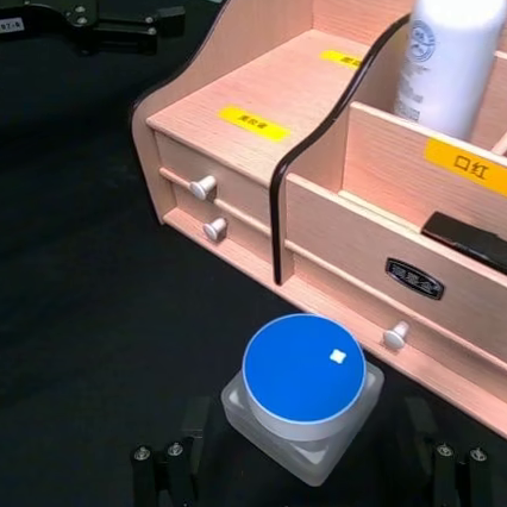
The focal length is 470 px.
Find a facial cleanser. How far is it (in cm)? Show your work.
Position in the image: (454, 47)
Endpoints: (408, 35), (493, 60)
Span in pixels = sqrt((493 - 408)^2 + (60 - 35)^2) = 89 px
Actual span ≈ 4.2 cm
Distance = focal length * actual span / span in pixels = 470 * 4.2 / 89 = 22.2 cm
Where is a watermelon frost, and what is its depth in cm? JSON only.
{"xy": [302, 392], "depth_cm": 19.7}
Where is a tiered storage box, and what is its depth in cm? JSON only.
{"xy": [300, 94], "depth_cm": 30.4}
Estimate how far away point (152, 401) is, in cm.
25.1
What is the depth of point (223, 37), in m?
0.307
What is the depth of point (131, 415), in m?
0.246
